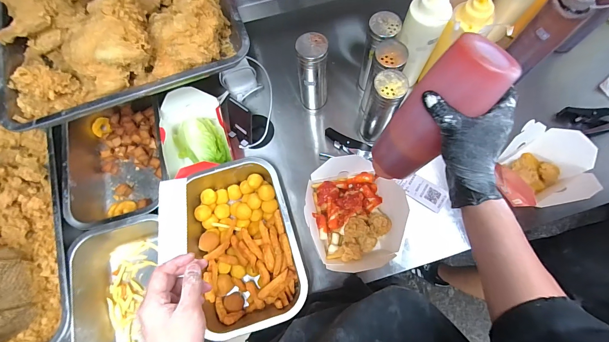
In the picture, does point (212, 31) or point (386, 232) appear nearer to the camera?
point (212, 31)

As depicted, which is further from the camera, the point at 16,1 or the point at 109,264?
the point at 109,264

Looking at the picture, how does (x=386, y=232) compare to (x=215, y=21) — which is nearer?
(x=215, y=21)

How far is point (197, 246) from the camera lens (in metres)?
0.599

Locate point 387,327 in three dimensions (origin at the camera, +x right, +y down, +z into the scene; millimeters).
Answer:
(103, 195, 364)

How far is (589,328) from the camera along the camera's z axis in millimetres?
275

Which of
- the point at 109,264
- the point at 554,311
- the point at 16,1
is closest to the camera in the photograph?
the point at 554,311

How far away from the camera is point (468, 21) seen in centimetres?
54.4

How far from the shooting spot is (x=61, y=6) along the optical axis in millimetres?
456

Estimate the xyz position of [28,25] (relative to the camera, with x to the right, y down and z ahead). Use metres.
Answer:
(-0.430, -0.226, 0.456)

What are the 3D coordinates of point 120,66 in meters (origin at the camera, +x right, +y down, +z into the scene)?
(-0.275, -0.156, 0.437)

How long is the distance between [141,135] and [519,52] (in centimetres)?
89.3

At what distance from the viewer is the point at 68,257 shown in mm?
556

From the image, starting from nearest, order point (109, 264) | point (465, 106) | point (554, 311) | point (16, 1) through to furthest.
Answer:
point (554, 311) < point (465, 106) < point (16, 1) < point (109, 264)

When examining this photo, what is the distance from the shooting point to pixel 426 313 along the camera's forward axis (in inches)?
15.07

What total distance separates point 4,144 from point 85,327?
491 mm

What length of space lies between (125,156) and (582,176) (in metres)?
0.999

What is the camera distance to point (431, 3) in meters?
0.541

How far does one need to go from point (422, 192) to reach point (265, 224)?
1.177 feet

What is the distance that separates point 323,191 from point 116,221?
1.351 ft

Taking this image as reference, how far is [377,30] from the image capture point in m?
0.568

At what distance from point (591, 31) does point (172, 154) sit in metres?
1.077

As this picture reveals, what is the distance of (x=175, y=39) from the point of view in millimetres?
444
